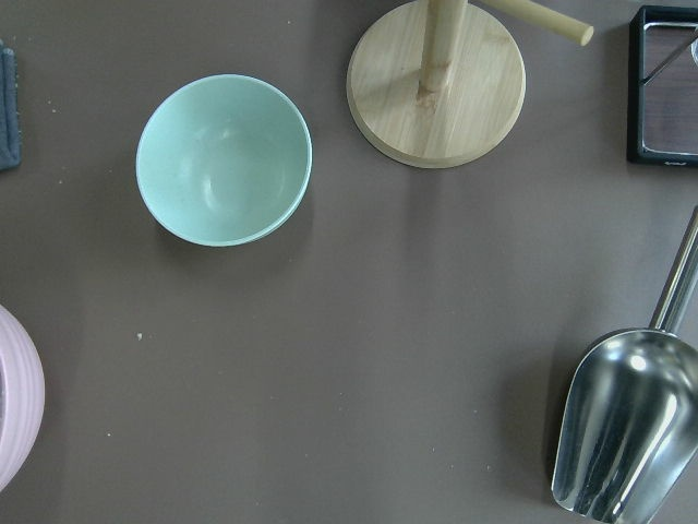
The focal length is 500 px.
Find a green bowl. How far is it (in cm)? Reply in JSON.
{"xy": [224, 157], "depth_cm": 42.6}
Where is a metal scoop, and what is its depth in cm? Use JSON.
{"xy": [628, 436], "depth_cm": 35.8}
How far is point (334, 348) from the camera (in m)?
0.406
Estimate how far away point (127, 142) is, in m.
0.447
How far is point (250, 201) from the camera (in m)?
0.423
